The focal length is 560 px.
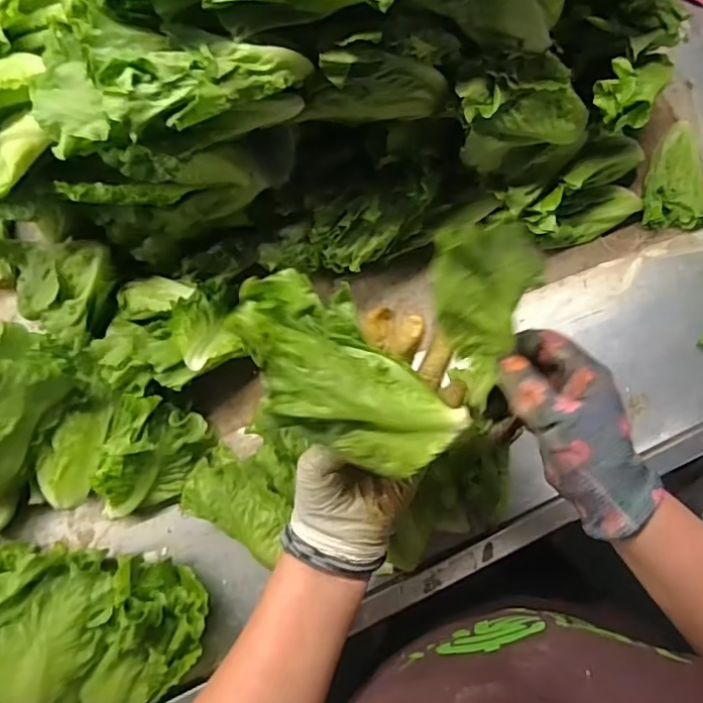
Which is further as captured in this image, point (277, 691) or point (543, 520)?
point (543, 520)

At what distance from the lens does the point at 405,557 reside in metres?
0.443

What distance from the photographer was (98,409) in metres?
0.504

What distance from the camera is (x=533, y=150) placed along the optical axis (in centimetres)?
44.4

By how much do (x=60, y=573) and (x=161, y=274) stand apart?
24.4cm

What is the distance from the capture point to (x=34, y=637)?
1.488ft

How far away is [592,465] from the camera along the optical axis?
11.54 inches

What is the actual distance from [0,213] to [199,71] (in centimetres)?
21.3

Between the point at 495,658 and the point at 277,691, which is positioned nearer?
the point at 495,658

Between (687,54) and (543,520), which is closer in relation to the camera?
(543,520)

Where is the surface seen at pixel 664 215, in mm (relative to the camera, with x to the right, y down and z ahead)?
(308, -133, 495)

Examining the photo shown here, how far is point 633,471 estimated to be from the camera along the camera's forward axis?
0.296 metres

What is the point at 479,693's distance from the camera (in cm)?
21.7

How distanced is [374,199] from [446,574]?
1.013 ft

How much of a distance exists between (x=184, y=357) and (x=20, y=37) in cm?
23.2

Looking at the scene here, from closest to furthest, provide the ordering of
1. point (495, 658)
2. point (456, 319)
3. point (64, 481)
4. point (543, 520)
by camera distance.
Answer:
1. point (495, 658)
2. point (456, 319)
3. point (543, 520)
4. point (64, 481)

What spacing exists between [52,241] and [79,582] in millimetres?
270

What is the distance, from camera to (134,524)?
1.724 ft

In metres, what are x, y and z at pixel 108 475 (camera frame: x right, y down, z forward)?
(-0.177, 0.093, 0.477)

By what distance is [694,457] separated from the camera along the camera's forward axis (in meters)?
0.433

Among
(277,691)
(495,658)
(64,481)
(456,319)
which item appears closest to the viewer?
(495,658)

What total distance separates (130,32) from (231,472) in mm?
307

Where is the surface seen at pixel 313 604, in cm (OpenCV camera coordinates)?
(-1.8, 15.7, 36.7)
